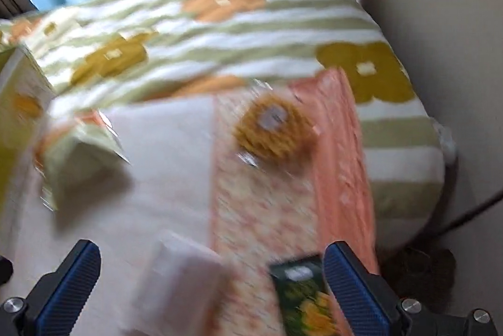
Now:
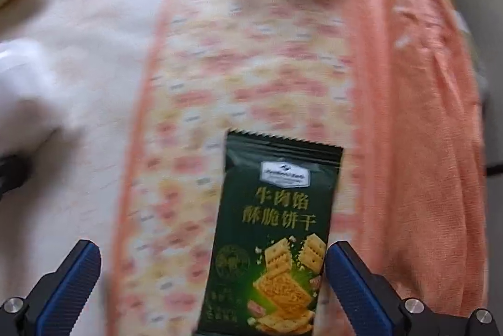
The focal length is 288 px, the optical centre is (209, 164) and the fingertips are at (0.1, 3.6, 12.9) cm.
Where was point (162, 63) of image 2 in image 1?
[218, 225]
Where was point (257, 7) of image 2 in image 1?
[263, 186]
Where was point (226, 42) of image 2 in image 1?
[249, 211]
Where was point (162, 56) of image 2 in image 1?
[217, 221]
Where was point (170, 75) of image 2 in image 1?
[223, 231]
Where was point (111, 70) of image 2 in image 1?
[192, 233]
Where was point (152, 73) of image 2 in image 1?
[214, 231]
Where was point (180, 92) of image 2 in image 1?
[230, 239]
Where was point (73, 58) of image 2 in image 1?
[167, 222]
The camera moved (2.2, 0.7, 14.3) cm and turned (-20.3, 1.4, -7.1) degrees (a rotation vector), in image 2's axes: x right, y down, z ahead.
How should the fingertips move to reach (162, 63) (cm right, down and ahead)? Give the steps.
Match in image 1: (218, 225)
Lens distortion: too large to triangulate
Estimated depth: about 11.9 cm
Right of the camera: about -2.1 cm
Down from the camera: about -4.4 cm
From the fingertips = (right, down, depth) - fingertips = (-2.1, -4.4, 11.9) - (0.1, 3.6, 12.9) = (-2.2, -8.0, -1.0) cm
Would the fingertips close on that exact spot? no
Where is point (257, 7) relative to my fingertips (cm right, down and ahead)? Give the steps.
Match in image 1: (263, 186)
Lens distortion: too large to triangulate
Estimated depth: about 12.5 cm
Right of the camera: about 2.4 cm
Down from the camera: about -7.7 cm
From the fingertips = (right, down, depth) - fingertips = (2.4, -7.7, 12.5) - (0.1, 3.6, 12.9) = (2.3, -11.3, -0.4) cm
Would the fingertips close on that exact spot? no
